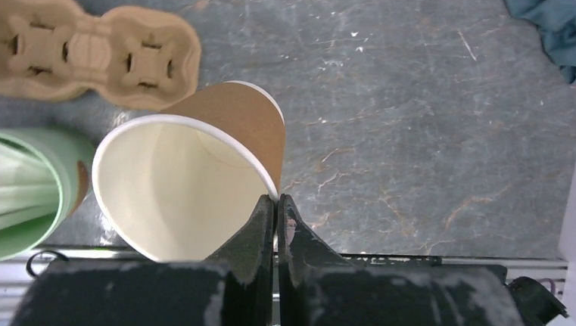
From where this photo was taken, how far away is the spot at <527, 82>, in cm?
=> ~64.7 cm
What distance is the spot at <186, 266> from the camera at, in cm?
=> ~3.4 cm
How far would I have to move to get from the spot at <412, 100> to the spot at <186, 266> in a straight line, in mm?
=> ~579 mm
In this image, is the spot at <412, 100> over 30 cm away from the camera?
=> yes
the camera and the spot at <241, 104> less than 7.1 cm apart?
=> no
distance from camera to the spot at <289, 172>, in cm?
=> ~49.6 cm
